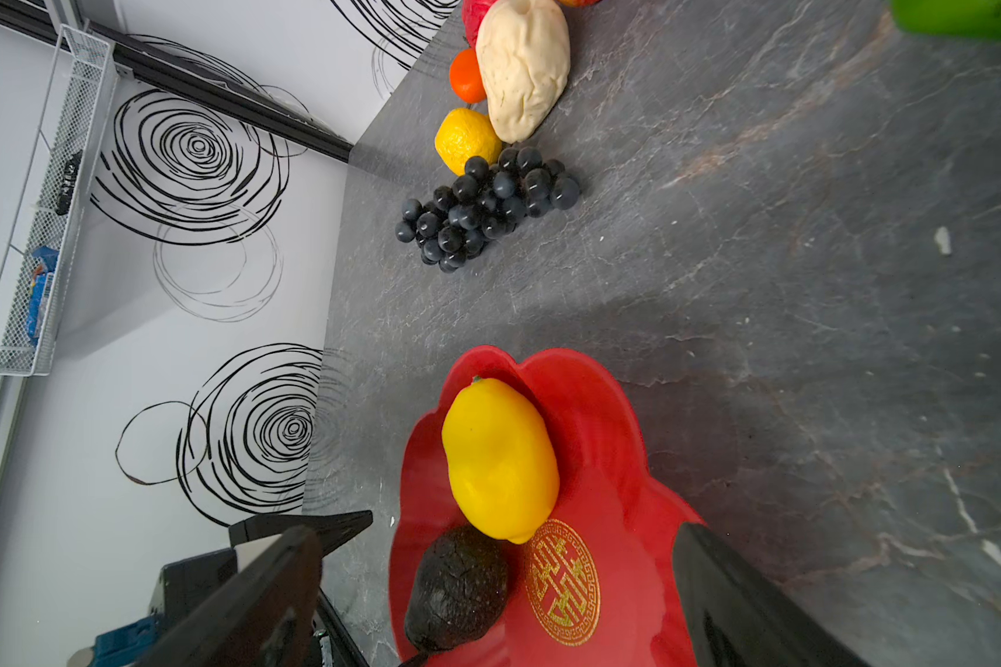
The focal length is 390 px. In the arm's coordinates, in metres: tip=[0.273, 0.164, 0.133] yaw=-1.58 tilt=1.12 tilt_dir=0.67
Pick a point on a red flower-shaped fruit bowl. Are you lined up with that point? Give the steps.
Red flower-shaped fruit bowl: at (595, 611)
Going straight down, the gripper lands at: (673, 517)
Error right in the picture: about -0.076 m
Error up in the picture: about -0.054 m
Picture right, in the arm's axes = (cos(yaw), sin(yaw)) = (cos(-1.58), sin(-1.58)) = (-0.009, -1.000)
Picture up, in the arm's axes = (-sin(yaw), cos(yaw)) = (1.000, -0.009)
Move = error right * picture right + error up * picture up = -0.076 * (-0.009, -1.000) + (-0.054) * (1.000, -0.009) = (-0.053, 0.076) m
Target = tip + move = (0.273, 0.164) + (-0.053, 0.076) = (0.220, 0.240) m
Distance to move = sqrt((-0.053)^2 + 0.076^2) = 0.093 m
Lined up (within 0.02 m)? 0.093 >= 0.02, so no
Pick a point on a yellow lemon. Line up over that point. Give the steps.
Yellow lemon: at (501, 460)
Going straight down, the gripper lands at: (673, 517)
Error right in the picture: about -0.081 m
Error up in the picture: about 0.017 m
Picture right, in the arm's axes = (cos(yaw), sin(yaw)) = (cos(-1.58), sin(-1.58)) = (-0.009, -1.000)
Picture up, in the arm's axes = (-sin(yaw), cos(yaw)) = (1.000, -0.009)
Move = error right * picture right + error up * picture up = -0.081 * (-0.009, -1.000) + 0.017 * (1.000, -0.009) = (0.018, 0.081) m
Target = tip + move = (0.273, 0.164) + (0.018, 0.081) = (0.291, 0.245) m
Distance to move = sqrt(0.018^2 + 0.081^2) = 0.083 m
Already lined up (within 0.02 m)? 0.083 >= 0.02, so no
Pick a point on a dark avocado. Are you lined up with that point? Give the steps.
Dark avocado: at (458, 596)
Going straight down, the gripper lands at: (673, 517)
Error right in the picture: about -0.141 m
Error up in the picture: about -0.054 m
Picture right, in the arm's axes = (cos(yaw), sin(yaw)) = (cos(-1.58), sin(-1.58)) = (-0.009, -1.000)
Picture up, in the arm's axes = (-sin(yaw), cos(yaw)) = (1.000, -0.009)
Move = error right * picture right + error up * picture up = -0.141 * (-0.009, -1.000) + (-0.054) * (1.000, -0.009) = (-0.053, 0.141) m
Target = tip + move = (0.273, 0.164) + (-0.053, 0.141) = (0.220, 0.305) m
Distance to move = sqrt((-0.053)^2 + 0.141^2) = 0.151 m
Lined up (within 0.02 m)? 0.151 >= 0.02, so no
